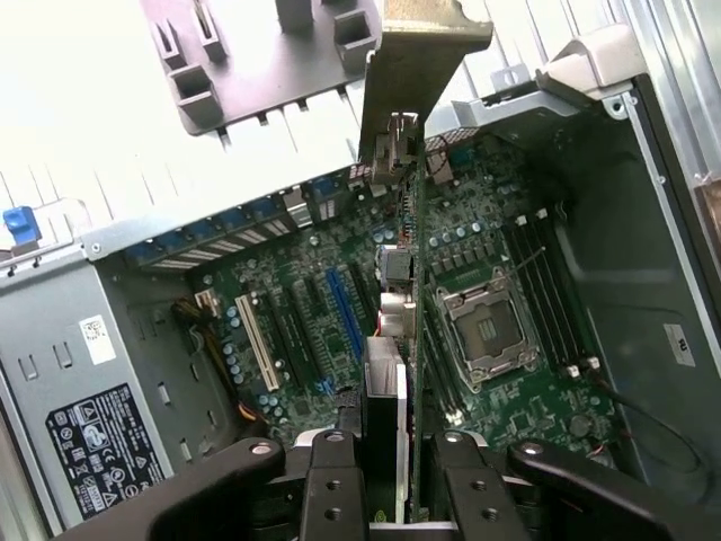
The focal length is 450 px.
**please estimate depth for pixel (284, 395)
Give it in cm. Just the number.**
39

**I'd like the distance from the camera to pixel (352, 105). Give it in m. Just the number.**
0.42

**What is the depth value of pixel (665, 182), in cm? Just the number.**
26

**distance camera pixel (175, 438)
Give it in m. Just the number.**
0.27

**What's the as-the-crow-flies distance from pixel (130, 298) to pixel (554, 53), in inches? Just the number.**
17

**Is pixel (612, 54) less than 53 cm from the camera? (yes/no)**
Yes.

